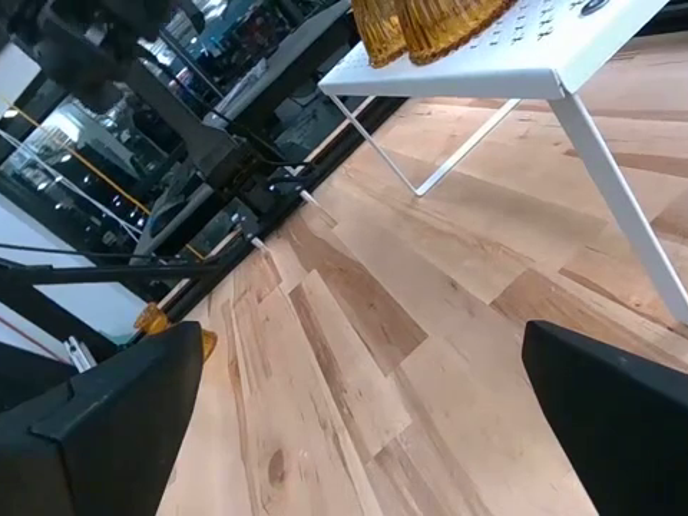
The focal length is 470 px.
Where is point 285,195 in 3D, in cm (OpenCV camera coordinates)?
(-9.4, -10.0, 74.6)

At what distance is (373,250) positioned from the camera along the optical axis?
19.20 inches

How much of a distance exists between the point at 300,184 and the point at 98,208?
10.259 feet

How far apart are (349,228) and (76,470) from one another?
51.3cm

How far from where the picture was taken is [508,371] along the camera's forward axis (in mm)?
276

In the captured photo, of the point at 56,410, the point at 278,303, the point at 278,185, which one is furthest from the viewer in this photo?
the point at 278,185

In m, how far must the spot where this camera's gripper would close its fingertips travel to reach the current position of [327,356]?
0.311

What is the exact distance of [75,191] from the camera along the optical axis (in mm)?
3253

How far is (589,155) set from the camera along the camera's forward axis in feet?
0.570

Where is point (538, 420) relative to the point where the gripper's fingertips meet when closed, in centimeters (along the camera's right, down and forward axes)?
(9.4, 6.5, 13.4)

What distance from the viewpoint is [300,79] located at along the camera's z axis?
104.9cm

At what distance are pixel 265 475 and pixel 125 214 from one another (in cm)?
348.1

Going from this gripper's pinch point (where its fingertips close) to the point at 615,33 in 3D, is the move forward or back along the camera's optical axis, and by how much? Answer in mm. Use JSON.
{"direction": "forward", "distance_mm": 43}

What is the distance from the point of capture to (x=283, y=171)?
0.815 metres

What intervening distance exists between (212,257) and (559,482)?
2.203ft

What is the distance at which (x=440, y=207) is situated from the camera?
457 millimetres

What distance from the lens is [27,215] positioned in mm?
3122

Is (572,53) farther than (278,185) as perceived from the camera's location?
No

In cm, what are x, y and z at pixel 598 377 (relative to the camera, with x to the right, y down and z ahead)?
(4.5, 2.1, 8.4)

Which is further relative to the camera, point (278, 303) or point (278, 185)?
point (278, 185)

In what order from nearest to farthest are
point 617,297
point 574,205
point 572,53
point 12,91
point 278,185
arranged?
point 572,53
point 617,297
point 574,205
point 278,185
point 12,91

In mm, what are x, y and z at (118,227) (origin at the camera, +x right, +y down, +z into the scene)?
(-1701, -233, 3436)

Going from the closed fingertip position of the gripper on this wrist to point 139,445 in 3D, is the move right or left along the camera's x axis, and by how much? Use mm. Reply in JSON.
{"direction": "left", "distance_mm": 40}

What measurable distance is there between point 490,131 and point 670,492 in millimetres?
465

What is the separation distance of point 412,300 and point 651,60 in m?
0.278

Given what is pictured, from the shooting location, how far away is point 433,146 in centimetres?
56.0
